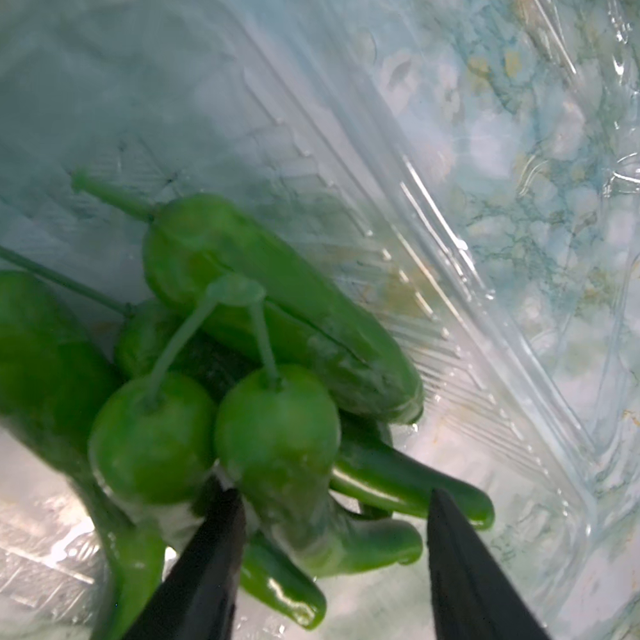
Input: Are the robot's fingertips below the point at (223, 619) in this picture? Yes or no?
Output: No.
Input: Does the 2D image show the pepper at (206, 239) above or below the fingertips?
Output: The pepper at (206, 239) appears above the fingertips in the 2D image.
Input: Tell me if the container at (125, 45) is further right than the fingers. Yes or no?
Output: No.
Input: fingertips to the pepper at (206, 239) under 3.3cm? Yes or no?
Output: No.
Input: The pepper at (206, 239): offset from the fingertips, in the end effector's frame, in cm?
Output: The gripper should go 2.3cm left, 5.6cm up and 1.4cm forward.
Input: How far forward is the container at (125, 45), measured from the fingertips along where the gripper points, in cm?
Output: It's 4.5cm.
